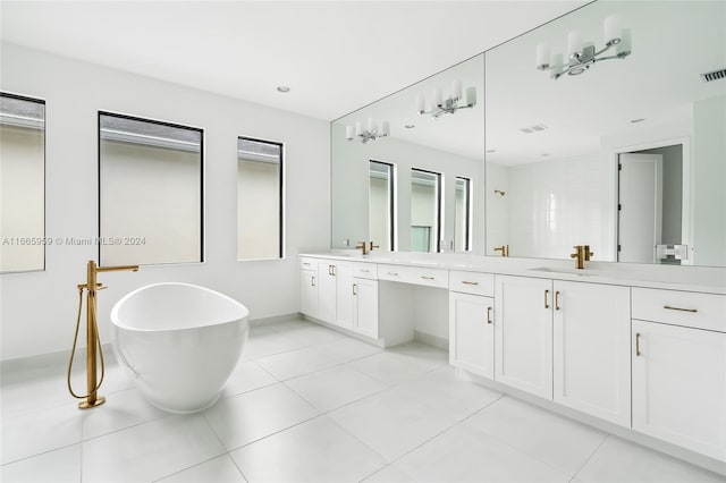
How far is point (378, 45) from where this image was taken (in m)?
2.82

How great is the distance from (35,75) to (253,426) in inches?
133

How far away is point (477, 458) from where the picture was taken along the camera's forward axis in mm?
1685

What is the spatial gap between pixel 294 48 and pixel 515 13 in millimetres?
1718

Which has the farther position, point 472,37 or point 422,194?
point 422,194

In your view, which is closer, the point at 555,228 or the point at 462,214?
the point at 555,228

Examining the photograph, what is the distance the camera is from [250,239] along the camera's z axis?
4.13 metres

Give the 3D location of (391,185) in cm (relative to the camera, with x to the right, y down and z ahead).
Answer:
(34, -66, 398)

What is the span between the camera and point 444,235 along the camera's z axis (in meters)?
3.37

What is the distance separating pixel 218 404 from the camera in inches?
87.4

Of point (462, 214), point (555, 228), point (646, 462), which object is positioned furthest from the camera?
point (462, 214)

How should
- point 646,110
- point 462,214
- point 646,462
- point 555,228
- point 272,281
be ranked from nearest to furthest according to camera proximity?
1. point 646,462
2. point 646,110
3. point 555,228
4. point 462,214
5. point 272,281

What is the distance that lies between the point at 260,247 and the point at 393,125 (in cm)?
218

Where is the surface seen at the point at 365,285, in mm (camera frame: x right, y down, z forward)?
(29, 442, 3432)

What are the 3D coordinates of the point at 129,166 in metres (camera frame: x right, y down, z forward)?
(-2.32, -0.75, 3.38)

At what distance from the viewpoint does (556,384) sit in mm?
2037

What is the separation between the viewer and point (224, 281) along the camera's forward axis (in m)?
3.86

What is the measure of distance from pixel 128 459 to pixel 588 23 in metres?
3.75

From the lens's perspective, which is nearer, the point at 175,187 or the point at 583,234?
the point at 583,234

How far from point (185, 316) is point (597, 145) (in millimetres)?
3486

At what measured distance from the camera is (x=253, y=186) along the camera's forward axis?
4.16 m

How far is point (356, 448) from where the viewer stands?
5.80ft

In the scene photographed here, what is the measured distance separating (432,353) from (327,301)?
1347 millimetres
